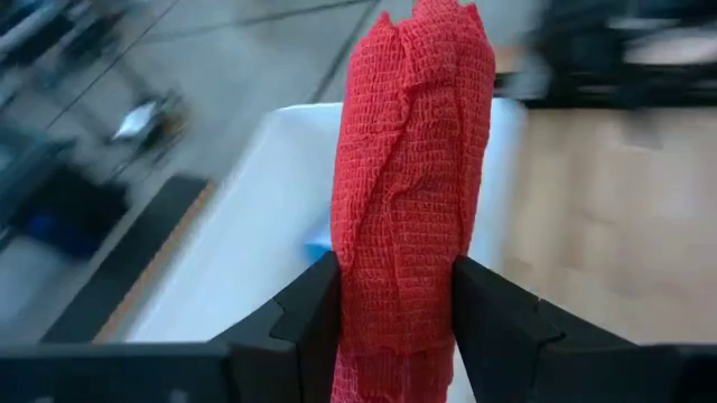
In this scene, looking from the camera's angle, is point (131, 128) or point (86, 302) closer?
point (86, 302)

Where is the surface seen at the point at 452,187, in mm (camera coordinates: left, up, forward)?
(-24, 5, 95)

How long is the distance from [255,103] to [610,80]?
2.51 m

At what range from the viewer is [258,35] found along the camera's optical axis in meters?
3.43

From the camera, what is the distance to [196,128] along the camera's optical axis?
9.227ft

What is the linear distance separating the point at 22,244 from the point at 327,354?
2.66m

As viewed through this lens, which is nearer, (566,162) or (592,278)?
(592,278)

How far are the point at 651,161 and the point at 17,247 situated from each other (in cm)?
272.5

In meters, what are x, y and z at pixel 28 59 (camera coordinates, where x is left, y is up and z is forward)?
(2.340, 1.019, 2.526)

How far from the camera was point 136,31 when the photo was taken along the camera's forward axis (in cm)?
316.3

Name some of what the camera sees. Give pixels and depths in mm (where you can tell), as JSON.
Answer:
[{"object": "red mesh bandage roll", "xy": [409, 168]}, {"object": "white basket", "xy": [241, 240], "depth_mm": 437}]

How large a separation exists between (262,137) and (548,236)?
1.285ft

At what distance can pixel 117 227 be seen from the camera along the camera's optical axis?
90.83 inches

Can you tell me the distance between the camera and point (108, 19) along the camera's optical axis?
297.1cm

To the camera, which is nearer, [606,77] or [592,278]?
[592,278]

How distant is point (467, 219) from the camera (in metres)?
0.10

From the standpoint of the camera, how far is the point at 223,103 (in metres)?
2.88

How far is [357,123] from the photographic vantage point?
3.83 inches
